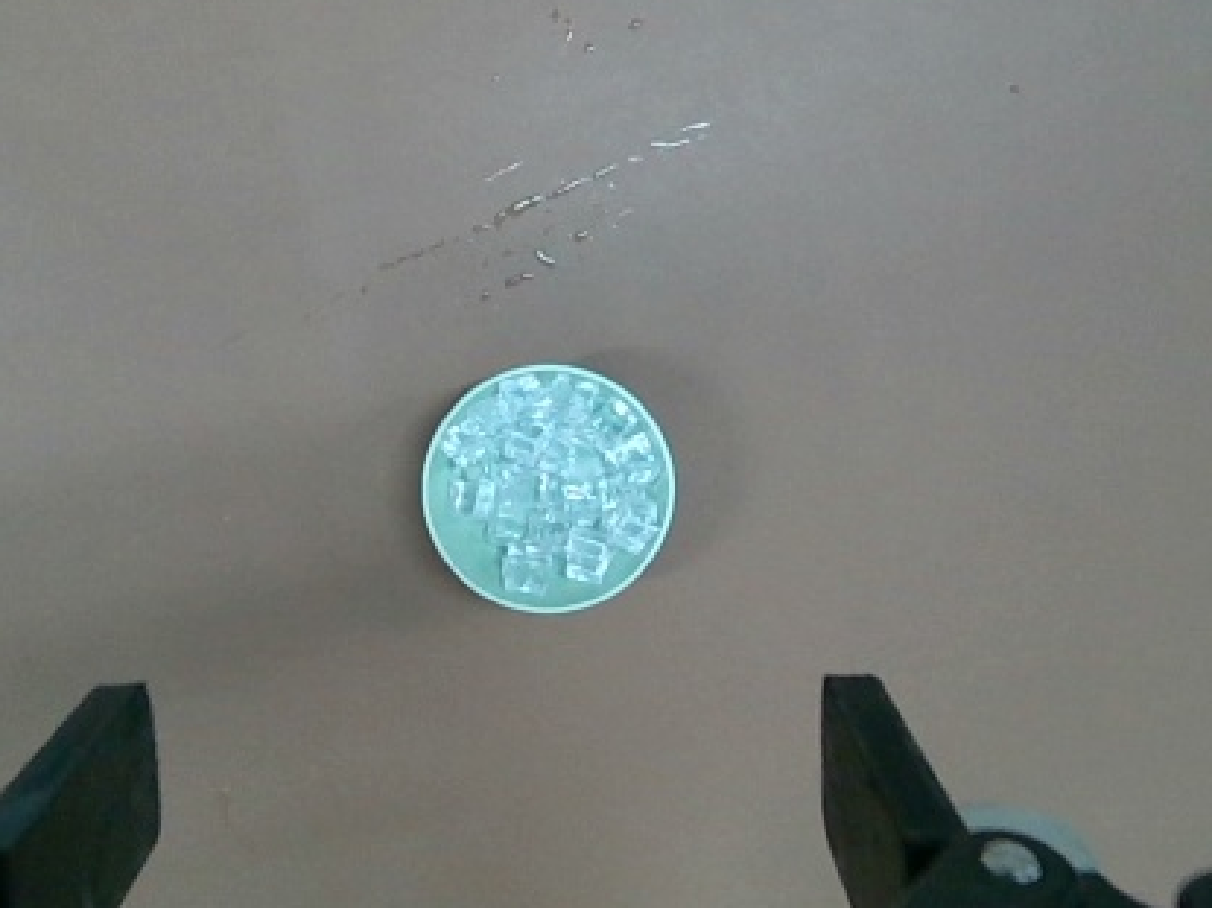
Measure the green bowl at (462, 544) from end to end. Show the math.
Actual size ~ 13.6 cm
Opposite edges: (424, 487), (676, 487)
Size in the image = 676 - 424 = 252 px
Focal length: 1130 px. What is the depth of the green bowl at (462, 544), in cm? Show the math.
Depth = focal length * actual size / size in the image = 1130 * 13.6 / 252 = 61.0 cm
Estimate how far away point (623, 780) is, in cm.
66.5
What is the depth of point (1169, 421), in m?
0.661
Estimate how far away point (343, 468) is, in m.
0.653
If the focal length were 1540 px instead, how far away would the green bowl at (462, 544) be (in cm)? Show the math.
Depth = focal length * actual size / size in the image = 1540 * 13.6 / 252 = 83.1 cm
